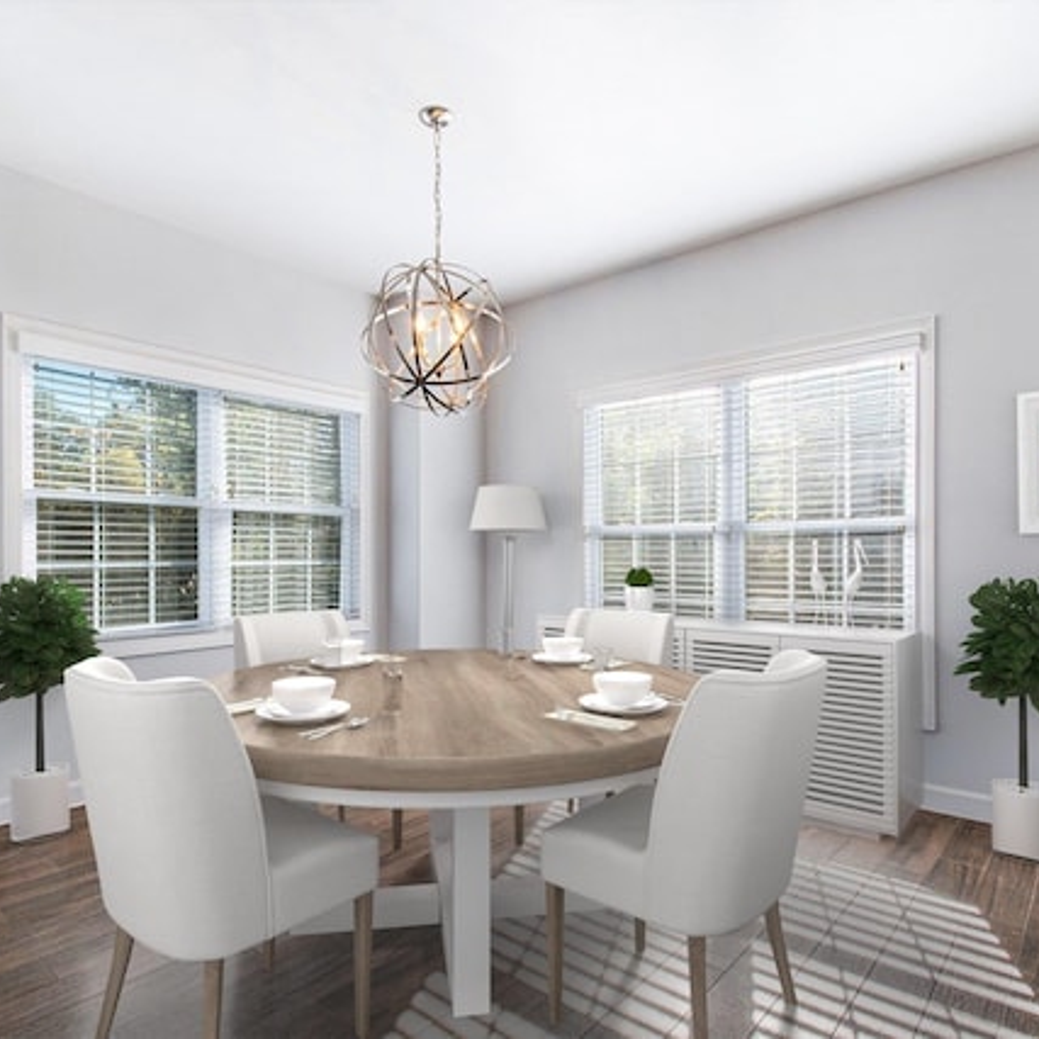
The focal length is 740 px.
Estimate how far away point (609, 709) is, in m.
1.905
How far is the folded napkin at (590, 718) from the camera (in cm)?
183.5
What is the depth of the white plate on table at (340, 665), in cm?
252.9
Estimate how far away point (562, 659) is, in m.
2.641
